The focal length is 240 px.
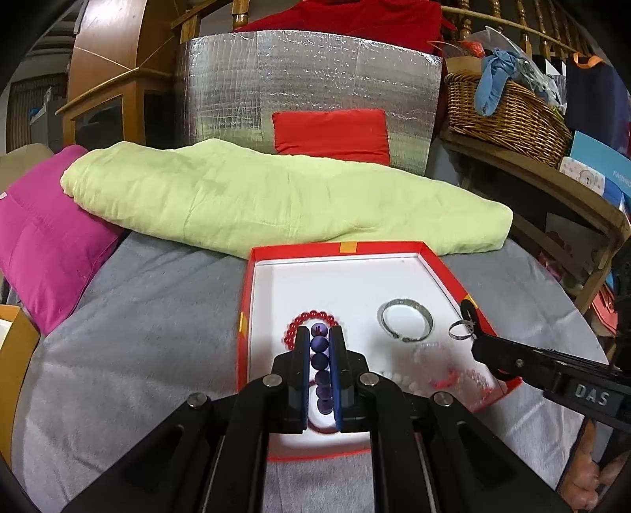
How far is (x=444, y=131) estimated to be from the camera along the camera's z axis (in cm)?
75.9

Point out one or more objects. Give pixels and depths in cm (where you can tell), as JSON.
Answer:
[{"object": "red box", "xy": [438, 265], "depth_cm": 32.2}, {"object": "red bracelet", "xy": [312, 316]}]

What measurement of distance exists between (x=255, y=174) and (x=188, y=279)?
20.6 centimetres

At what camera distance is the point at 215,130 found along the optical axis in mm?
752

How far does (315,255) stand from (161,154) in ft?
1.149

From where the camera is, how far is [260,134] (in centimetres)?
78.4

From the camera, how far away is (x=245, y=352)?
8.18 inches

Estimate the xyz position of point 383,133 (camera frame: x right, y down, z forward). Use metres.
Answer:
(0.246, -0.495, 0.751)

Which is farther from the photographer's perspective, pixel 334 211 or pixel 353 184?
pixel 353 184

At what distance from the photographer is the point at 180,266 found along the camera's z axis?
319 mm

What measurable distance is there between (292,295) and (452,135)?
88.9 cm

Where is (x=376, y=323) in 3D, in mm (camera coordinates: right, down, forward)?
(68, 58, 258)

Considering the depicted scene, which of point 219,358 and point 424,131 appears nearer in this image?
point 219,358

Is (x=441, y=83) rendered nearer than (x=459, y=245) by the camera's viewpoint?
No

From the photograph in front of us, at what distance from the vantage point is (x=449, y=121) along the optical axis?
25.12 inches

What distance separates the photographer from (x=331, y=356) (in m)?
0.101

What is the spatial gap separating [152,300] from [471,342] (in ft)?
1.310

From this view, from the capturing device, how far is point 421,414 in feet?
0.214
